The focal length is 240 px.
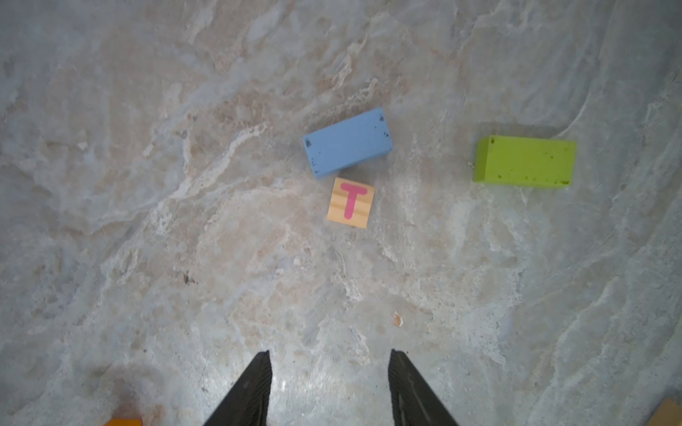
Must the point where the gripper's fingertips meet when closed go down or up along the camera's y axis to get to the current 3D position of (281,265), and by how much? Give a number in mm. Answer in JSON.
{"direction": "up", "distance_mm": 23}

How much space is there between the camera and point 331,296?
19.7 cm

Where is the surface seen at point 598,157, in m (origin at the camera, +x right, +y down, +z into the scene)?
(0.206, -0.052, 0.182)

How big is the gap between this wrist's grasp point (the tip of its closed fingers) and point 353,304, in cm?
10.5

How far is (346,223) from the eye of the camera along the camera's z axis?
192 mm

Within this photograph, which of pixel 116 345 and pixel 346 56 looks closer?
pixel 346 56

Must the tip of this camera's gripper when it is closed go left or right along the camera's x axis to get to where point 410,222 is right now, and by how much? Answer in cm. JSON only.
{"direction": "right", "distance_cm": 6.6}

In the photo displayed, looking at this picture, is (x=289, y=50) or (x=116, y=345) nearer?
(x=289, y=50)

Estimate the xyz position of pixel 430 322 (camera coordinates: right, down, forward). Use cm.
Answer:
(8.3, 7.1, 19.5)

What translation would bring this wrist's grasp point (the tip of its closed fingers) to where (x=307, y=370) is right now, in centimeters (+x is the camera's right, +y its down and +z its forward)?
(-1.7, 6.1, 10.7)

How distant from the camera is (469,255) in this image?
190 millimetres

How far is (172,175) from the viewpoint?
0.193m

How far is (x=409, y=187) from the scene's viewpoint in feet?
0.618

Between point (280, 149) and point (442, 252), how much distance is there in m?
0.151

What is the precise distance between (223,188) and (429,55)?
186mm

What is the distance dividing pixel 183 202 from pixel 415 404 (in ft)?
0.666

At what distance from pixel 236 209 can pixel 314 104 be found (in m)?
0.099

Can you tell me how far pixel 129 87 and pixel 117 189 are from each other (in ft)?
0.250

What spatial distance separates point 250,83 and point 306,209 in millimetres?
102

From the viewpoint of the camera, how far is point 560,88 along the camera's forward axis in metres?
0.179

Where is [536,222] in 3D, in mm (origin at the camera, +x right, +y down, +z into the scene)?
(163, -6, 187)

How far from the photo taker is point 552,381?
0.642ft

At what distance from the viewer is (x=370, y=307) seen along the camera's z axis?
7.72 inches

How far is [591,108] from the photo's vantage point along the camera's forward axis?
180mm

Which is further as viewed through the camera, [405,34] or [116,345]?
[116,345]
